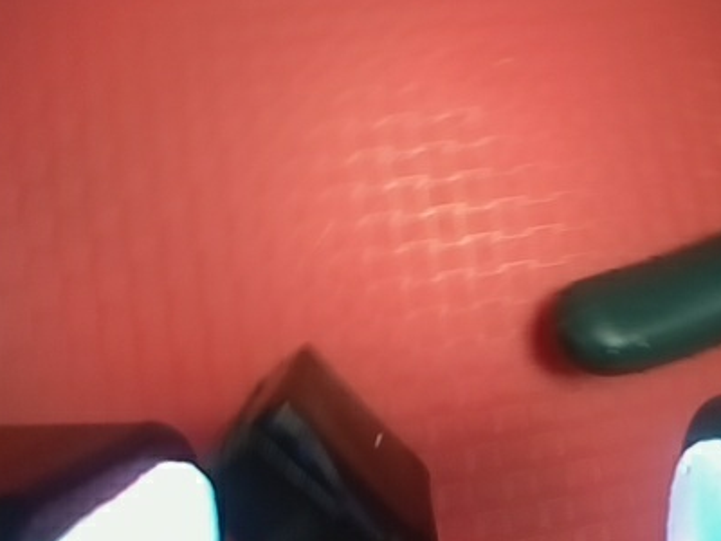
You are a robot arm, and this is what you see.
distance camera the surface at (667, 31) 16.4 cm.
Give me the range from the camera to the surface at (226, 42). 15.6 cm.
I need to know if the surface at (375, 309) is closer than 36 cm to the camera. Yes.
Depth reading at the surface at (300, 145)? 15.5 cm.
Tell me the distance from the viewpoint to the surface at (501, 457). 15.0 cm.
